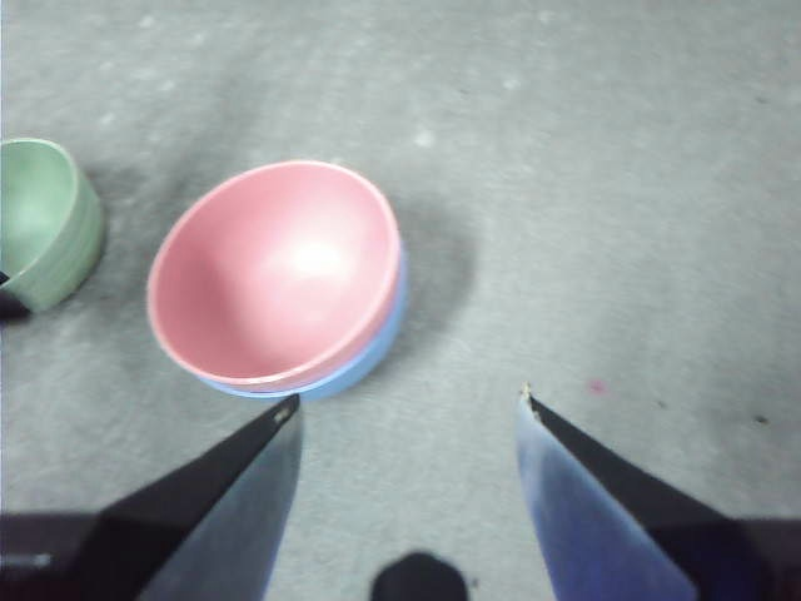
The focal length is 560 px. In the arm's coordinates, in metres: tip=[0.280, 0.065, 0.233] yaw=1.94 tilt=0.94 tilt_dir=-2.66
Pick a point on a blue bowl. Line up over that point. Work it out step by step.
Blue bowl: at (359, 366)
Where the gripper would land: (464, 548)
Error right in the picture ~ -0.050 m
Error up in the picture ~ 0.082 m
Picture right, in the arm's axes = (cos(yaw), sin(yaw)) = (cos(1.94), sin(1.94)) = (-0.361, 0.933)
Picture up, in the arm's axes = (-sin(yaw), cos(yaw)) = (-0.933, -0.361)
Move = error right * picture right + error up * picture up = -0.050 * (-0.361, 0.933) + 0.082 * (-0.933, -0.361) = (-0.058, -0.076) m
Goal = tip + move = (0.280, 0.065) + (-0.058, -0.076) = (0.222, -0.011) m
Distance to move = sqrt((-0.058)**2 + (-0.076)**2) = 0.096 m
Lined up to begin with (within 0.02 m)? 0.096 >= 0.02, so no
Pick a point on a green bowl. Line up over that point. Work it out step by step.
Green bowl: at (70, 244)
Where the gripper would land: (464, 548)
Error right in the picture ~ -0.268 m
Error up in the picture ~ 0.195 m
Picture right, in the arm's axes = (cos(yaw), sin(yaw)) = (cos(1.94), sin(1.94)) = (-0.361, 0.933)
Picture up, in the arm's axes = (-sin(yaw), cos(yaw)) = (-0.933, -0.361)
Move = error right * picture right + error up * picture up = -0.268 * (-0.361, 0.933) + 0.195 * (-0.933, -0.361) = (-0.085, -0.320) m
Goal = tip + move = (0.280, 0.065) + (-0.085, -0.320) = (0.195, -0.255) m
Distance to move = sqrt((-0.085)**2 + (-0.320)**2) = 0.331 m
Lined up to begin with (within 0.02 m)? 0.331 >= 0.02, so no
